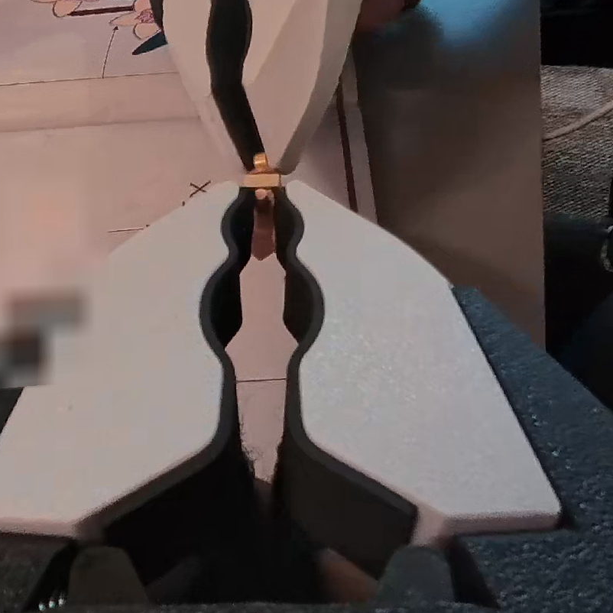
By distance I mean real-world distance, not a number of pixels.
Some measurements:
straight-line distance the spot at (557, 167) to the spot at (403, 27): 0.946 meters
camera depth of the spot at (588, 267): 0.310 meters
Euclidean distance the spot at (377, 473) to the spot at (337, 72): 0.098 meters
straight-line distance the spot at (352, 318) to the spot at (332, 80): 0.071 meters
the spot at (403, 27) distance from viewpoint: 0.234 meters
